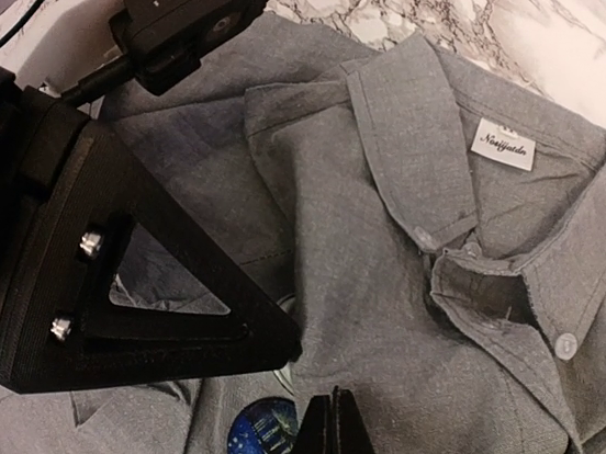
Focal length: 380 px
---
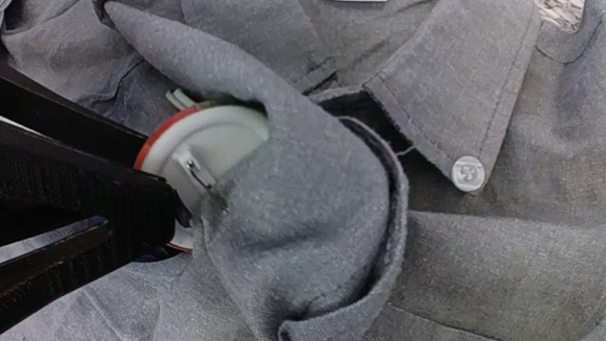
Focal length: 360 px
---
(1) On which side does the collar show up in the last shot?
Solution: Right
